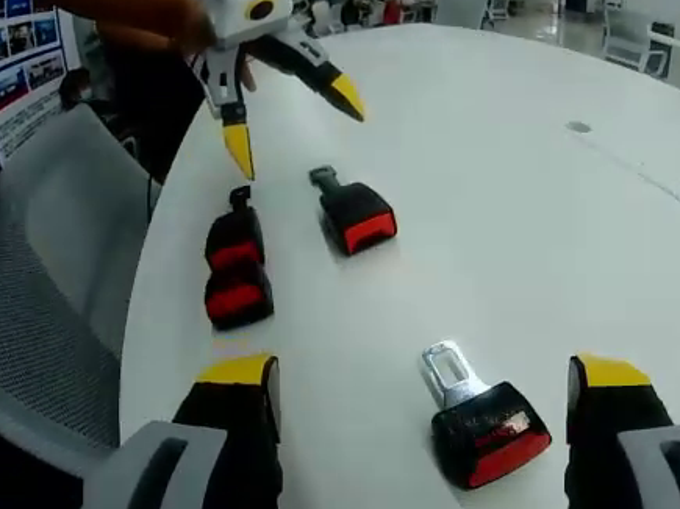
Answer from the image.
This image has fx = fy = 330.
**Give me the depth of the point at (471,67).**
around 26.6 inches

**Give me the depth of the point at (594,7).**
around 102.1 inches

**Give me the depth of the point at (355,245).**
around 10.8 inches

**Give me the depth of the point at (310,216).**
around 13.5 inches

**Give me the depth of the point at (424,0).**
around 142.1 inches

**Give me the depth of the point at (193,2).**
around 9.2 inches

